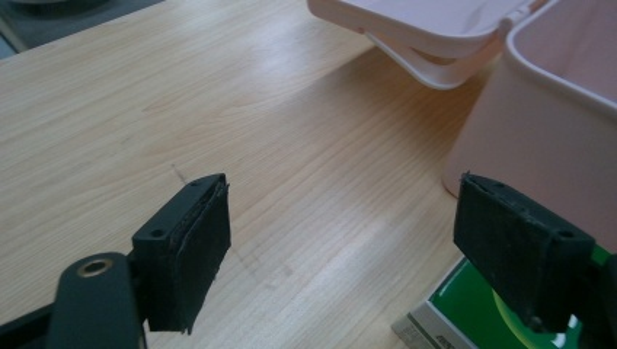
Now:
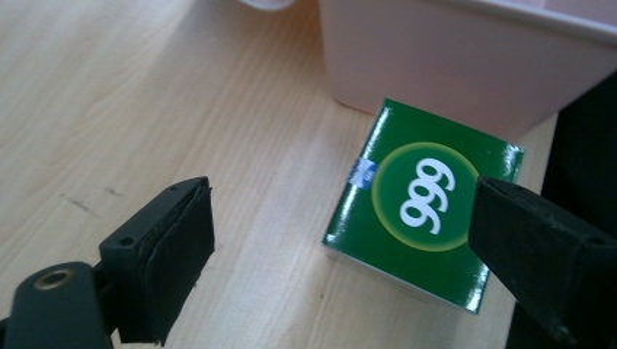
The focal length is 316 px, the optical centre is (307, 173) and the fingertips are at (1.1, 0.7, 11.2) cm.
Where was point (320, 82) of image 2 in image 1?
[434, 165]
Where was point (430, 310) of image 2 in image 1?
out of view
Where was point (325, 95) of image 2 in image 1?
[434, 177]
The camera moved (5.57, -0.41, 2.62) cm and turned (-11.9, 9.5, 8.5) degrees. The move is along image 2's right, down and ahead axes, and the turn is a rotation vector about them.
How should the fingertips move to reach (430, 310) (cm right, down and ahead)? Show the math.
Same point in image 1: out of view, so can't triangulate
Depth ≈ 24.2 cm
Right of the camera = (x - centre x) * depth / focal length = (430 - 307) * 24.2 / 316 = 9.4 cm
Down from the camera = (y - centre y) * depth / focal length = (310 - 173) * 24.2 / 316 = 10.5 cm
Offset = (right, down, depth) - fingertips = (9.4, 10.5, 24.2) - (1.1, 0.7, 11.2) = (8.3, 9.8, 13.0) cm
Would the fingertips close on that exact spot? no
